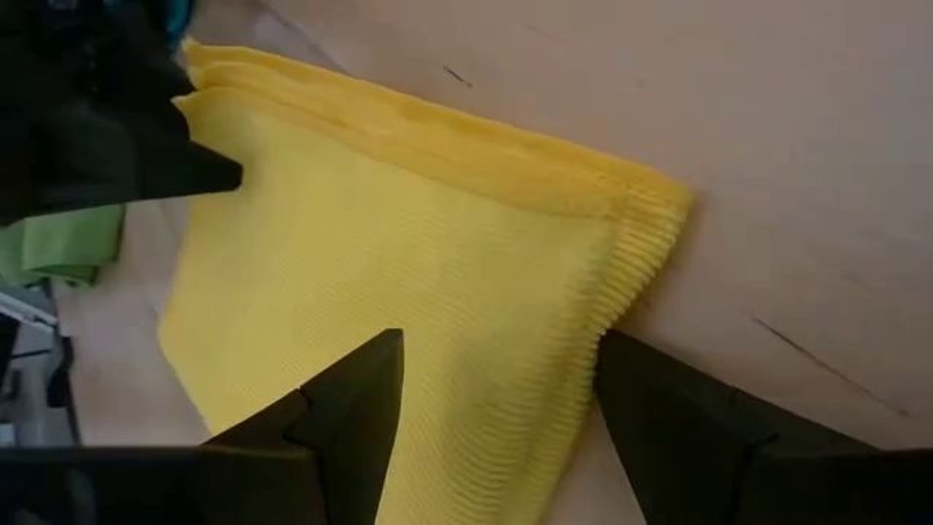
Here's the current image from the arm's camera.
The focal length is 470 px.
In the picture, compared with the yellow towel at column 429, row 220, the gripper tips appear lower.
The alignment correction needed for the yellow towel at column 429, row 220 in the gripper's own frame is 21 mm left and 22 mm up.
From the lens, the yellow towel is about 129 mm away.
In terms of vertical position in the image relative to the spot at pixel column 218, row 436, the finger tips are further up.
